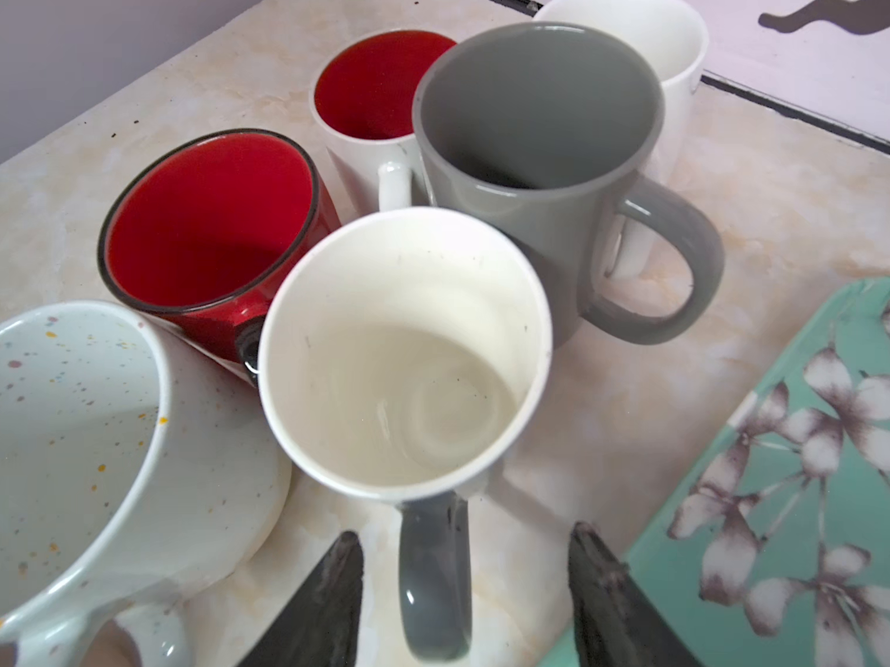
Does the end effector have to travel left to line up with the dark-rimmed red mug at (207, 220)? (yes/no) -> Yes.
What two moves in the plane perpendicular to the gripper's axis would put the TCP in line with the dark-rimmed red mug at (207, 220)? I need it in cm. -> 12.7cm left / 4.5cm up.
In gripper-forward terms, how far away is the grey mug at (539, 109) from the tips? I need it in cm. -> 11.4cm.
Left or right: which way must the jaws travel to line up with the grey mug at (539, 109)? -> Right.
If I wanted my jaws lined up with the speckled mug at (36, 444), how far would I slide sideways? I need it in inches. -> 6.1in left.
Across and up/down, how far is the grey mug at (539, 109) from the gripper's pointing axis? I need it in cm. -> 2.8cm right / 9.0cm up.
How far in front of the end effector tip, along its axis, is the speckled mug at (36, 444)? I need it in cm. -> 4.5cm.
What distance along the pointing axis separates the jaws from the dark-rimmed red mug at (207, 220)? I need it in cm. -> 13.0cm.
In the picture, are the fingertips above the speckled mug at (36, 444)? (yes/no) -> No.
